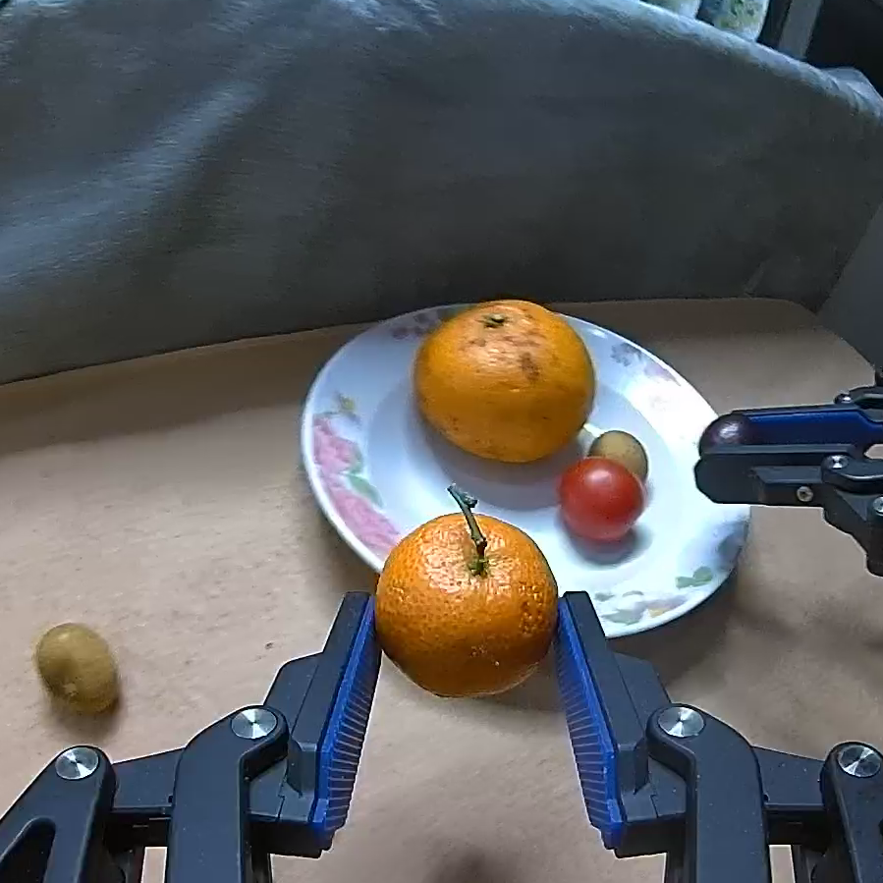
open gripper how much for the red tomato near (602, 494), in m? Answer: roughly 0.032 m
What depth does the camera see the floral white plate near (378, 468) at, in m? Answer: roughly 0.227 m
